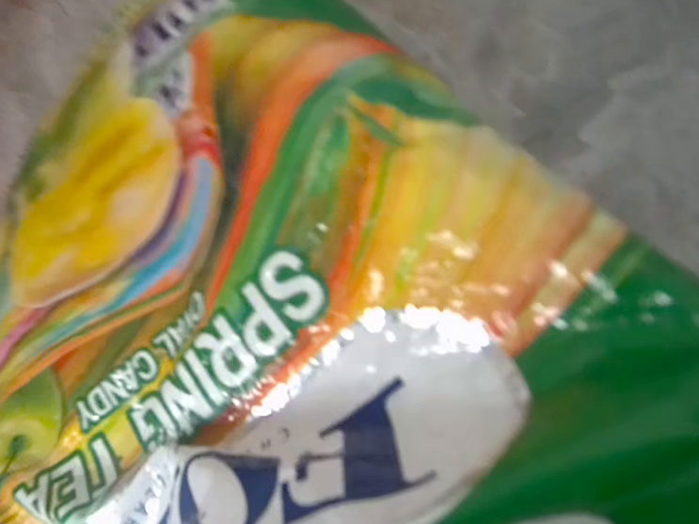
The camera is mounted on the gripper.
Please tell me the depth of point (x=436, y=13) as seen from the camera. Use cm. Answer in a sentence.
Point (x=436, y=13) has a depth from the camera of 15.5cm.
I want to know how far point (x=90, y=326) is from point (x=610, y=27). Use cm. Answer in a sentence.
The estimated distance from point (x=610, y=27) to point (x=90, y=326) is 12.1cm.
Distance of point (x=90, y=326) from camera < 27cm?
yes
